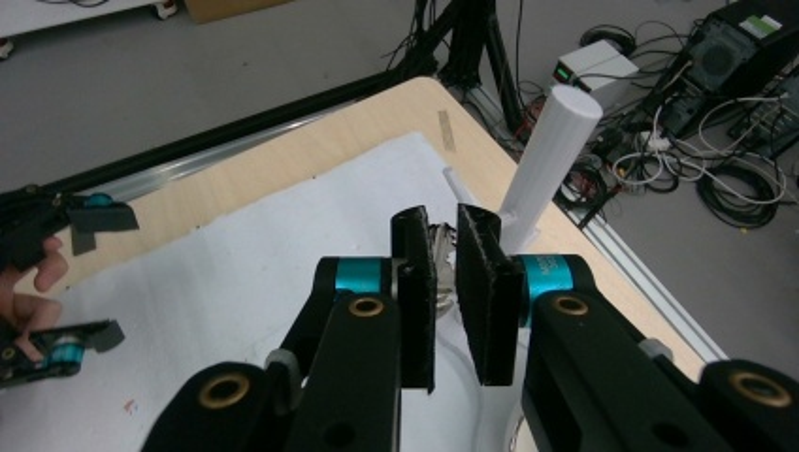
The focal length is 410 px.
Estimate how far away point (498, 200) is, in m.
0.457
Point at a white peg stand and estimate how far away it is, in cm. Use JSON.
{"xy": [570, 117], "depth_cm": 14.4}
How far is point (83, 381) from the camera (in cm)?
34.2
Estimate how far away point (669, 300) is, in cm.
108.7
